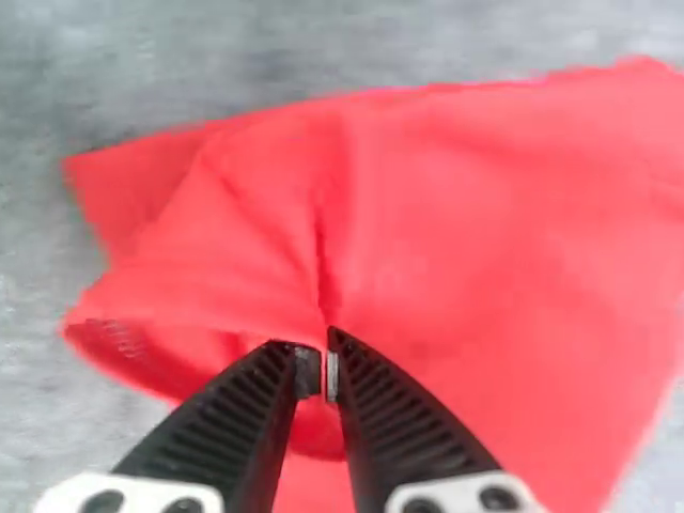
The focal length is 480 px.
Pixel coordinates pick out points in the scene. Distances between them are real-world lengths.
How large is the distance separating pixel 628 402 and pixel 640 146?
0.322ft

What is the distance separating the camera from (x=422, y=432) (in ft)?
0.298

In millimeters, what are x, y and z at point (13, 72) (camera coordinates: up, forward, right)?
(53, 137, -97)

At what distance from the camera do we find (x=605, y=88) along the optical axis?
15.6cm

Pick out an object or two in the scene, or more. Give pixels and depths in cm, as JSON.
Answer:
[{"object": "red shirt", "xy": [449, 214], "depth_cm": 15.9}]

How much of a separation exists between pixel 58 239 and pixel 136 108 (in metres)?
0.052

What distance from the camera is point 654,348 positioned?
0.616ft

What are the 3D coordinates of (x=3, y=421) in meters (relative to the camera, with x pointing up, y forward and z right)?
(-0.063, 0.182, -0.133)

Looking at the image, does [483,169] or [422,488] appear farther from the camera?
[483,169]

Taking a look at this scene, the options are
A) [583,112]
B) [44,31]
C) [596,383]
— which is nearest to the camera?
[44,31]

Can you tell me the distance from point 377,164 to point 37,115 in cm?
10.2

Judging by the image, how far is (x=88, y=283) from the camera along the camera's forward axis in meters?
0.166

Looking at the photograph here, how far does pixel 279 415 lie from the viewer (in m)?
0.102

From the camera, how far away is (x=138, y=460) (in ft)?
0.261

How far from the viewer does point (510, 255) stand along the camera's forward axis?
168mm

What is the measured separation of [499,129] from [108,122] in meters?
0.120

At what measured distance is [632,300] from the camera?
18.1cm
